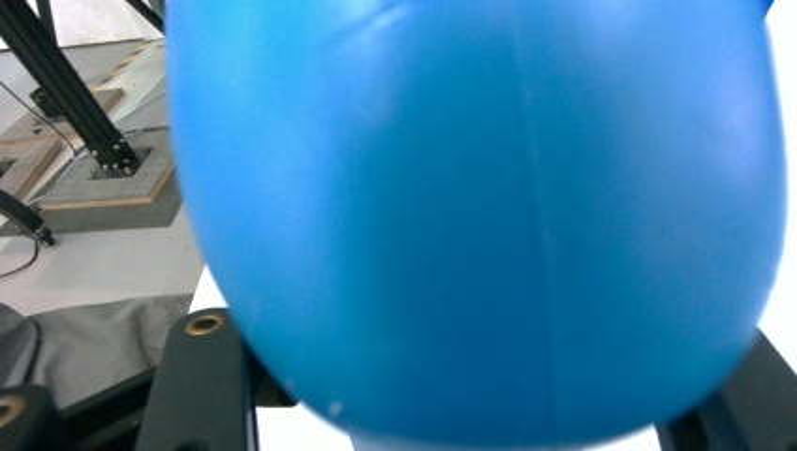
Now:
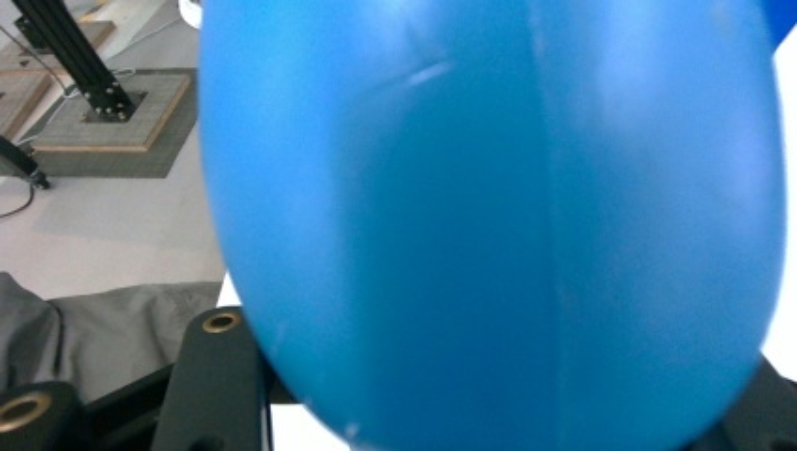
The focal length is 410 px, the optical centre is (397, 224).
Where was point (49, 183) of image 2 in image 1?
[54, 239]
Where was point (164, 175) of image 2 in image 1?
[168, 224]
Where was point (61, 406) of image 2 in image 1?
on the gripper
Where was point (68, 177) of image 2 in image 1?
[73, 233]
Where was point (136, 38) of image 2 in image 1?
[144, 101]
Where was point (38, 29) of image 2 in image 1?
[53, 97]
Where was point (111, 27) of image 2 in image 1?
[121, 93]
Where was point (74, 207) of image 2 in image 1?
[77, 261]
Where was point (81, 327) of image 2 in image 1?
[60, 341]
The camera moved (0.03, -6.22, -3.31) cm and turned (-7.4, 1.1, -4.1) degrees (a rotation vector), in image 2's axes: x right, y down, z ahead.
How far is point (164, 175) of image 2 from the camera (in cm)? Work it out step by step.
Same point in image 1: (168, 224)
Lens distortion: small
Corrected for the turn = (168, 224) rotated by (7.4, -1.1, 4.1) degrees = (157, 153)
Disparity in y = 153 − 175 = -22 px
Pixels from centre = 153 − 224 = -71 px
Depth = (focal length × move down − pixels from centre × move ahead) ÷ disparity = (410 × (-6.22) − (-71) × (-3.31)) ÷ (-22) = (-2550.2 − 235.01) ÷ (-22) = -2785.21 ÷ (-22) = 126.6 cm
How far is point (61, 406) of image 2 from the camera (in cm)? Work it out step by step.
Same point in image 1: it moves with the camera, so can't triangulate
Estimated depth ≈ 7.0 cm
